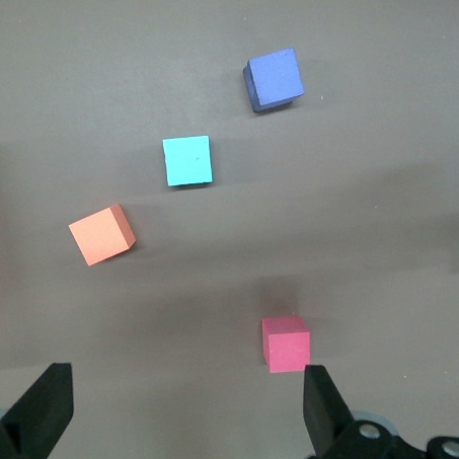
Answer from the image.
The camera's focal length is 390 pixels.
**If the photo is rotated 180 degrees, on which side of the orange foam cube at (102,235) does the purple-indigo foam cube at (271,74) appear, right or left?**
left

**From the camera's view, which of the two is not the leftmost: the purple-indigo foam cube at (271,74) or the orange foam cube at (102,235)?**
the purple-indigo foam cube

